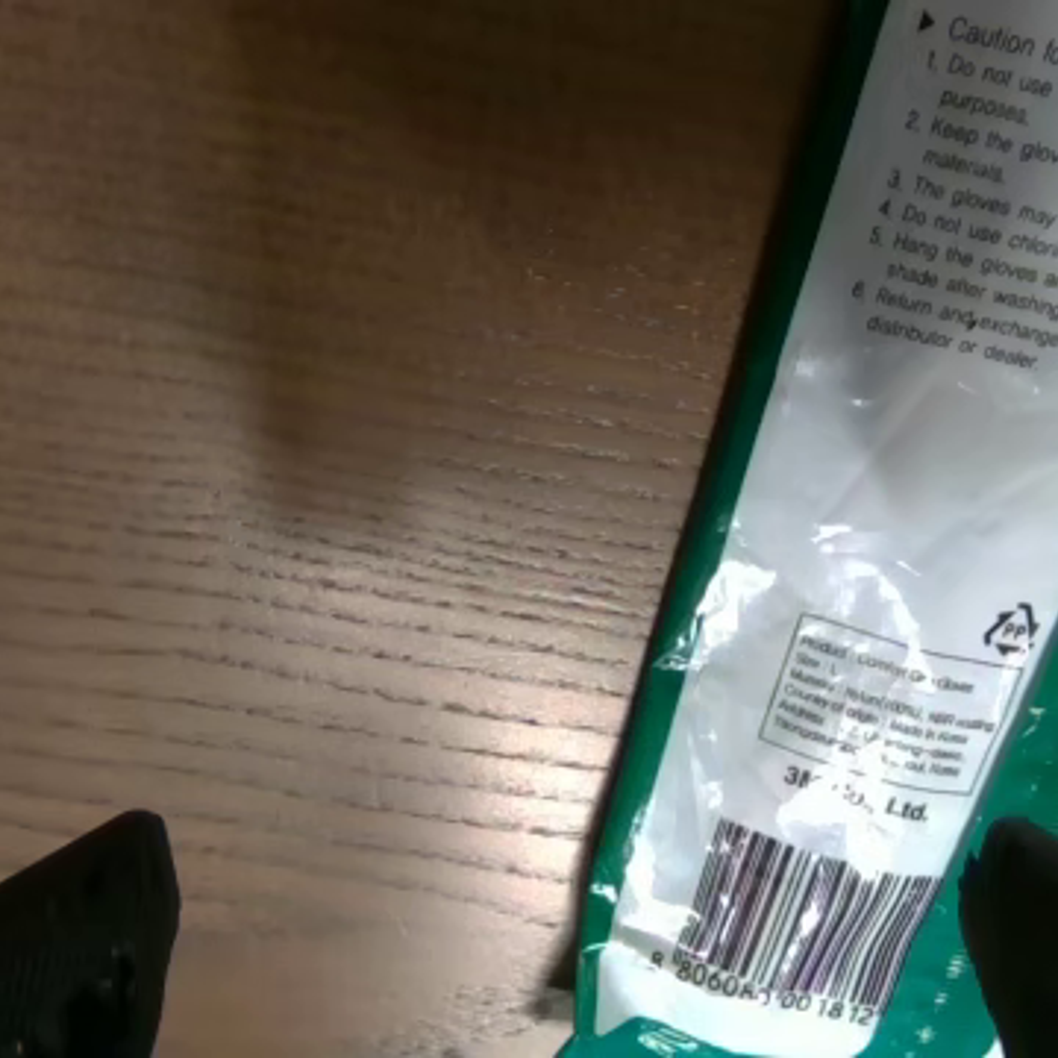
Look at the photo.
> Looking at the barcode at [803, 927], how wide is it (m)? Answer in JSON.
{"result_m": 0.034}
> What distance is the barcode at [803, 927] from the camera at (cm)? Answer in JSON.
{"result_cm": 15.2}
